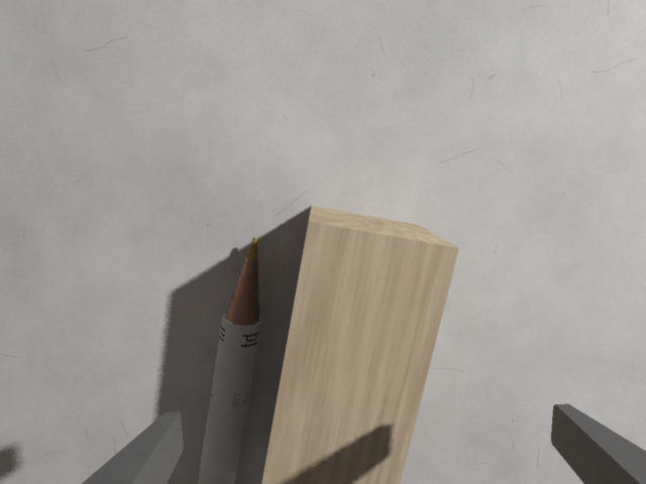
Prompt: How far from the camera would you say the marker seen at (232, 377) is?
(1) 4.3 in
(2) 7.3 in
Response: 2

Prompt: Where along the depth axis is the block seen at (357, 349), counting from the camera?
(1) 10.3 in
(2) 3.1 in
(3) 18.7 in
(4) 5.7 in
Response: 4

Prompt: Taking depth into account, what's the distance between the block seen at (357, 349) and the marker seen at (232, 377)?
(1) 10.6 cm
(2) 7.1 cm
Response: 2

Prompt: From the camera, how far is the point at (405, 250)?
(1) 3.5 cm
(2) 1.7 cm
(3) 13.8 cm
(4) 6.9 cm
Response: 3

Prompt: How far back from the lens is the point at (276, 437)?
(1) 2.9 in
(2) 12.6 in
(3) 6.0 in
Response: 3

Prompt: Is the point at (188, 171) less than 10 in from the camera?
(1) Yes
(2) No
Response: 1

